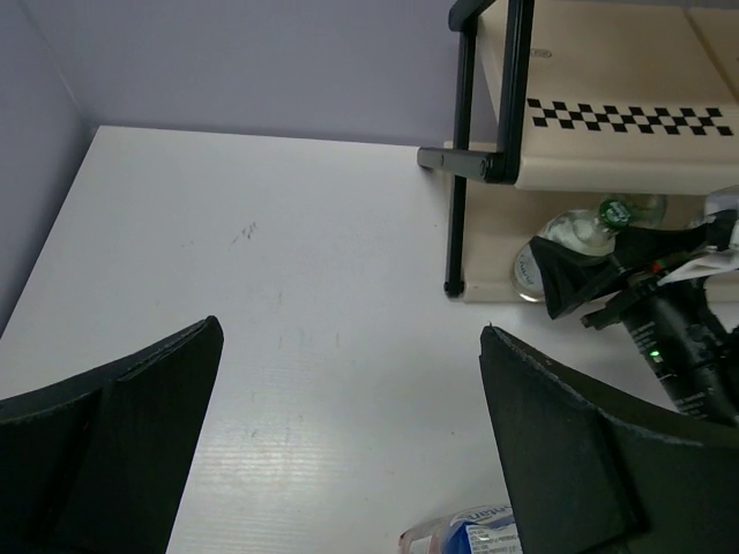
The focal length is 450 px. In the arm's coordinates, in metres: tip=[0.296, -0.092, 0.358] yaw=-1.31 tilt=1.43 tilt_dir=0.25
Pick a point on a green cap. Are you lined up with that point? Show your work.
Green cap: at (614, 212)
Spot straight below the gripper: (329, 481)
Error right in the image ≈ 0.215 m
Error up in the image ≈ 0.176 m
Image right, in the arm's axes = (cos(yaw), sin(yaw)) = (cos(-1.31), sin(-1.31)) = (0.258, -0.966)
Image up, in the arm's axes = (-sin(yaw), cos(yaw)) = (0.966, 0.258)
Move = error right × image right + error up × image up = 0.215 × (0.258, -0.966) + 0.176 × (0.966, 0.258) = (0.225, -0.162) m
New position = tip + move = (0.296, -0.092) + (0.225, -0.162) = (0.521, -0.254) m
Distance to move = √(0.225² + (-0.162)²) = 0.277 m
Lined up (within 0.02 m)? 0.277 ≥ 0.02, so no
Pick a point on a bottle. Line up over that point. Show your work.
Bottle: at (586, 231)
Spot straight below the gripper: (329, 481)
Error right in the image ≈ 0.204 m
Error up in the image ≈ 0.176 m
Image right, in the arm's axes = (cos(yaw), sin(yaw)) = (cos(-1.31), sin(-1.31)) = (0.258, -0.966)
Image up, in the arm's axes = (-sin(yaw), cos(yaw)) = (0.966, 0.258)
Move = error right × image right + error up × image up = 0.204 × (0.258, -0.966) + 0.176 × (0.966, 0.258) = (0.223, -0.152) m
New position = tip + move = (0.296, -0.092) + (0.223, -0.152) = (0.519, -0.244) m
Distance to move = √(0.223² + (-0.152)²) = 0.270 m
Lined up to begin with (within 0.02 m)? 0.270 ≥ 0.02, so no
